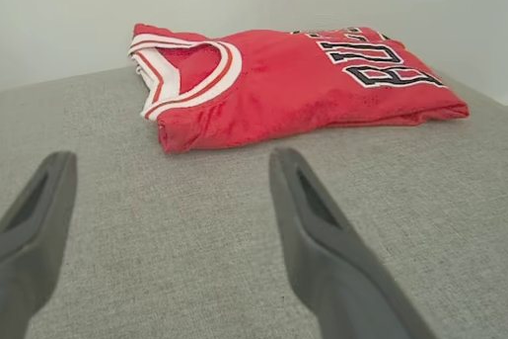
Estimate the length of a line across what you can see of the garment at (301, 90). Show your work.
True size: about 20.9 cm
Opposite edges: (148, 87), (454, 93)
Size in pixels = sqrt((454 - 148)^2 + (93 - 87)^2) = 306 px
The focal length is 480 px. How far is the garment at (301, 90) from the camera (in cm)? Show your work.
Depth = focal length * true size / size in pixels = 480 * 20.9 / 306 = 32.8 cm
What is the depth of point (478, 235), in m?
0.24
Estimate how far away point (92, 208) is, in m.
0.27
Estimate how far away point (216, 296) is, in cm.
22.0
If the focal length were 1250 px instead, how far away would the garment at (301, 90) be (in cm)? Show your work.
Depth = focal length * true size / size in pixels = 1250 * 20.9 / 306 = 85.4 cm
